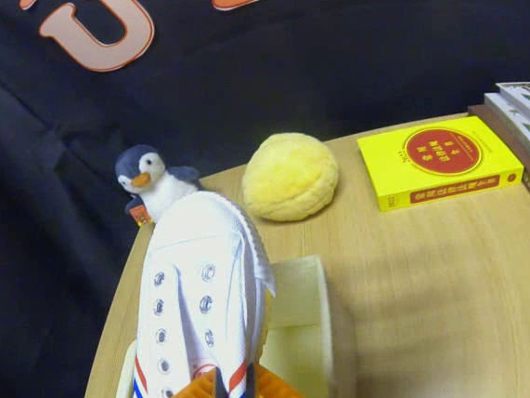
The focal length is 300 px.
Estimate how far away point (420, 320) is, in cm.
31.9
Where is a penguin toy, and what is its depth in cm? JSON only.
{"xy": [152, 179], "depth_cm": 56.9}
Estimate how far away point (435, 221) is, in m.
0.391
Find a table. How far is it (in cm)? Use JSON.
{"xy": [446, 296], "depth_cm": 31.8}
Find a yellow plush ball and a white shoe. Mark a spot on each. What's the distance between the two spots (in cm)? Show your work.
Yellow plush ball: pixel (290, 175), depth: about 45.0 cm
White shoe: pixel (200, 302), depth: about 14.9 cm
Offset across the image: about 18.6 cm
Depth offset = 45.0 - 14.9 = 30.1 cm
Straight-line distance = sqrt(offset across the image^2 + depth offset^2) = sqrt(18.6^2 + 30.1^2) = 35.4 cm
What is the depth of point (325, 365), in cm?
18.8
